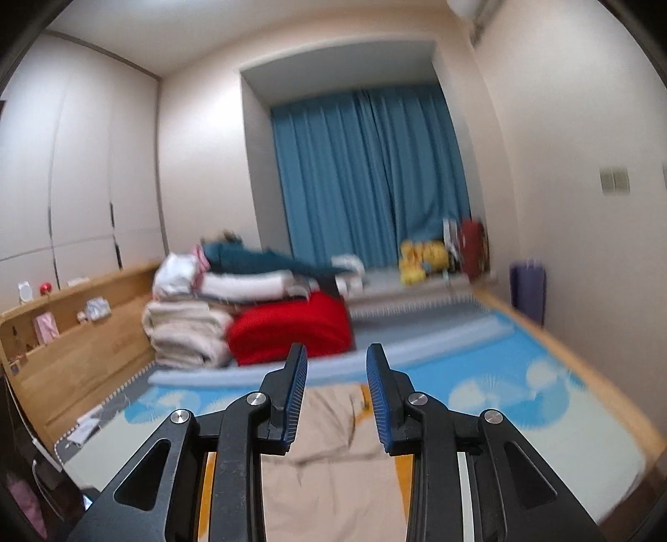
1. Please tell me the depth of the coat seen at column 329, row 459 as seen from the camera. Use millimetres. A rough figure will do.
About 568 millimeters
2. Which one is more in the foreground, the surface at column 315, row 377 or the surface at column 492, row 301?
The surface at column 315, row 377
3. Distance from camera: which is greater, the surface at column 465, row 196 or the surface at column 120, row 368?
The surface at column 465, row 196
4. Is it the case that the surface at column 446, row 459 is closer to the camera than the surface at column 280, row 204? Yes or no?
Yes
5. I'm checking: the surface at column 393, row 341 further than 700 millimeters from the camera? Yes or no?
Yes
